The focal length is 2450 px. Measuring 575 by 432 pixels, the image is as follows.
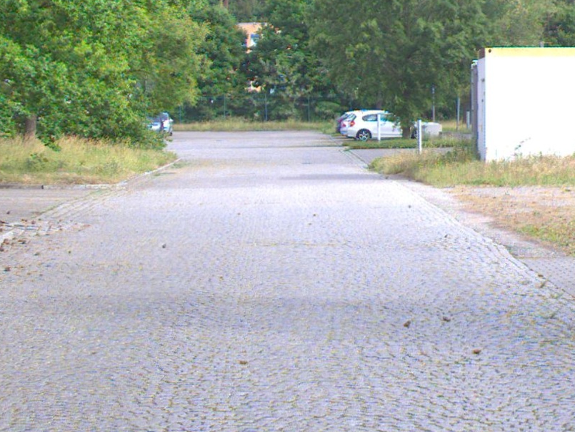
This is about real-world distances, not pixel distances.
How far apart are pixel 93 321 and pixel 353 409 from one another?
5.64m

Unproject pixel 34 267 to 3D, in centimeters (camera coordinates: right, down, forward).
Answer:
(-250, 51, 2434)

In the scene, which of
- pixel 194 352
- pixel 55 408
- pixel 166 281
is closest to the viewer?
pixel 55 408

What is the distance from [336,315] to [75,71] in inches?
1304

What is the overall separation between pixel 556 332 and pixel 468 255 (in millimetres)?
8366

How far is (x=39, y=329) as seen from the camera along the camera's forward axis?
58.0 ft

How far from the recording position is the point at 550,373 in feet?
48.2

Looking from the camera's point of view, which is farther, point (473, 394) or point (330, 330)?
point (330, 330)

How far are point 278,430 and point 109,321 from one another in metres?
6.41

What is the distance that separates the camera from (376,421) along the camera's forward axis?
12.1m

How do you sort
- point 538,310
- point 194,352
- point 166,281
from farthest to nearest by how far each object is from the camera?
1. point 166,281
2. point 538,310
3. point 194,352

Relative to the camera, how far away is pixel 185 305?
19.3 metres

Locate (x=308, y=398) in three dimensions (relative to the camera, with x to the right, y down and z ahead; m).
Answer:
(0.11, 0.97, 13.10)

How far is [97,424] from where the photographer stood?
12.3 metres

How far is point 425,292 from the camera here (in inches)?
804

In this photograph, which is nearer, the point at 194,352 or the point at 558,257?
the point at 194,352

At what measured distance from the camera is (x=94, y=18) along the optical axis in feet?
187

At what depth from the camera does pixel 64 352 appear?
15.8m

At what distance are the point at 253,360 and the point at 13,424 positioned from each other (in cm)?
322

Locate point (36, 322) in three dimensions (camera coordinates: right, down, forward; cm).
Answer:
(-184, 77, 1812)

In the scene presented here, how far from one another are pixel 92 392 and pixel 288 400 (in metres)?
1.16

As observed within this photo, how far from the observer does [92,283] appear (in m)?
22.0

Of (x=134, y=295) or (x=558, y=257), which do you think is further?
(x=558, y=257)
